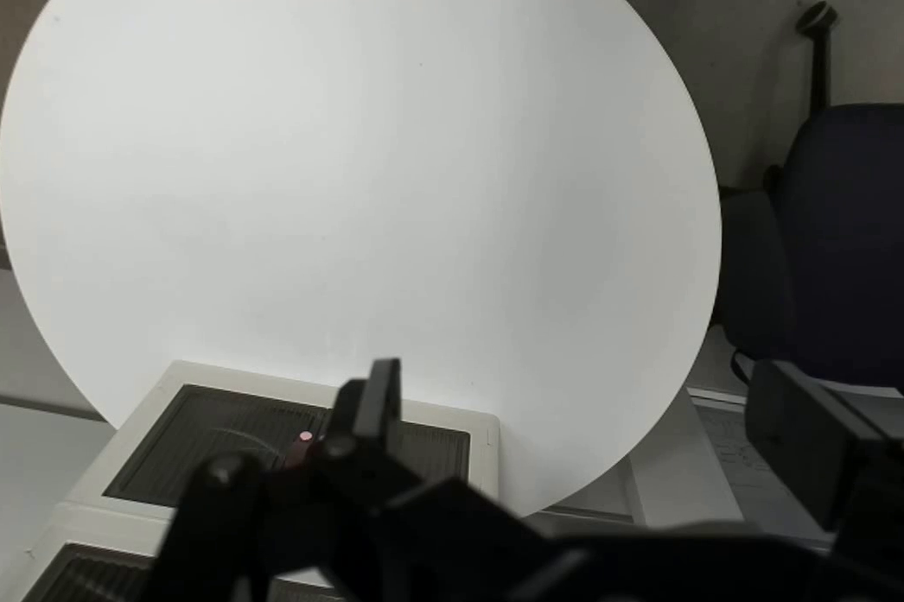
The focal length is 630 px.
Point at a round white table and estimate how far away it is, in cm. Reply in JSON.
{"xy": [366, 199], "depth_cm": 76.7}
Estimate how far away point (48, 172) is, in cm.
78.6
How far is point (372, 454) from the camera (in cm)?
11.4
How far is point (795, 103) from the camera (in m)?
1.34
